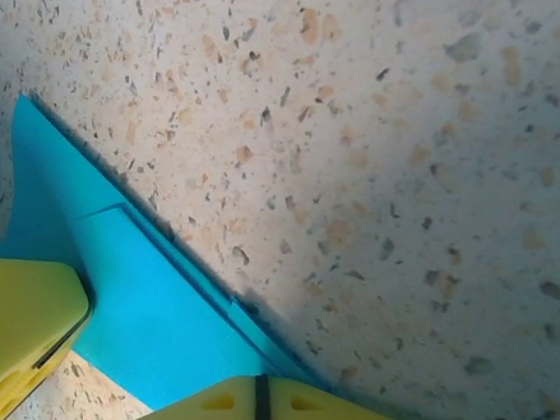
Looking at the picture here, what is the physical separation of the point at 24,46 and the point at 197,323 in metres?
0.103

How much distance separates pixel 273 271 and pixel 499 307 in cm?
3.9

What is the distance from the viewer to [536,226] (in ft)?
0.210

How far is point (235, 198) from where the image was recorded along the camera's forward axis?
0.319ft

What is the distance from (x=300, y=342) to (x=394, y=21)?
5.6 cm

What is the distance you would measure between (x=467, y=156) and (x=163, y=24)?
70 mm

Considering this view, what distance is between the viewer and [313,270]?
8.7 cm

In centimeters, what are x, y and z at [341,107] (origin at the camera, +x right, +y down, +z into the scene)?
(1.0, -1.6, 8.0)

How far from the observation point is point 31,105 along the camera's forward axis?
0.145m

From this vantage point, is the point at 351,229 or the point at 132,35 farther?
the point at 132,35

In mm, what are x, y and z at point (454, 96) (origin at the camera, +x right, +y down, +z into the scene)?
(24, -15, 69)

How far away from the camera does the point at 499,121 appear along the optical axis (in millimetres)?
66

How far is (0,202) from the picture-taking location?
0.563 feet

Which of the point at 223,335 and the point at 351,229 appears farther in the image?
the point at 223,335

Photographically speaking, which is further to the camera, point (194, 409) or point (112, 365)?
point (112, 365)

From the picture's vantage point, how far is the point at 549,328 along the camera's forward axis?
64 mm

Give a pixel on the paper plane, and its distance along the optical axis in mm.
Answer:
(139,304), 120 mm

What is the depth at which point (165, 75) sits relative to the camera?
10.7 cm
